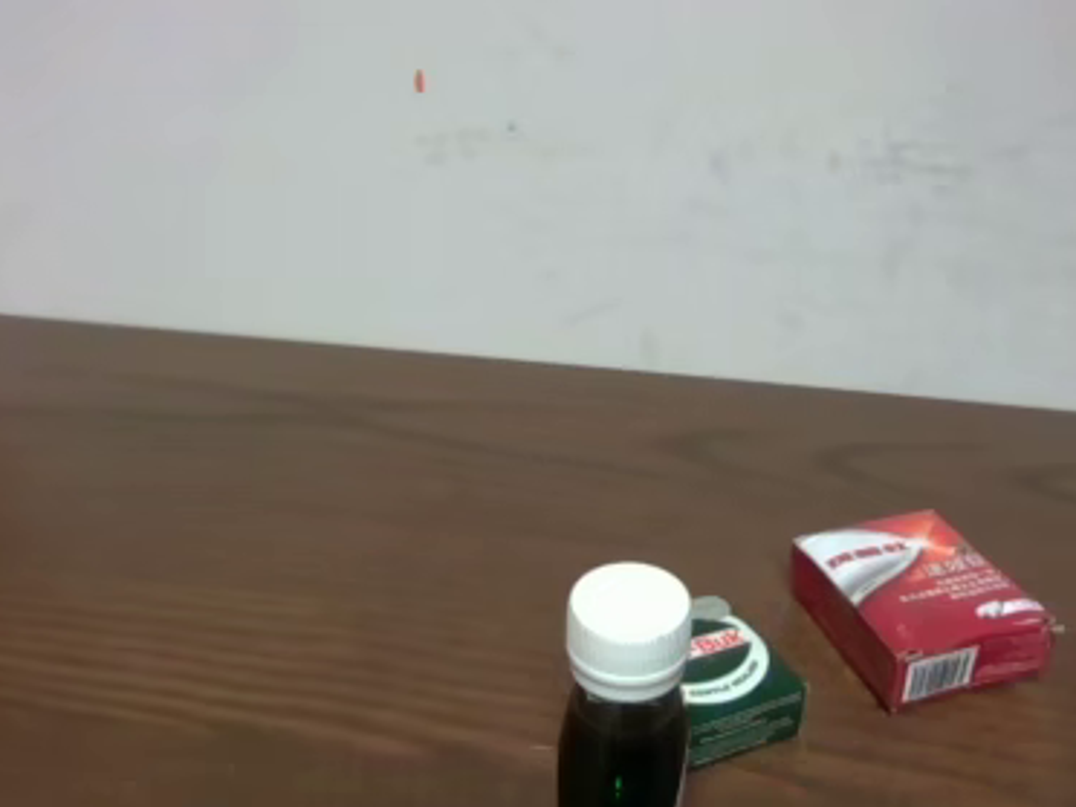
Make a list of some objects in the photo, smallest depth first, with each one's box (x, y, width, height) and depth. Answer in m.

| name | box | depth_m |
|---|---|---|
| green box | [683, 616, 124, 153] | 0.322 |
| red box | [793, 509, 260, 203] | 0.362 |

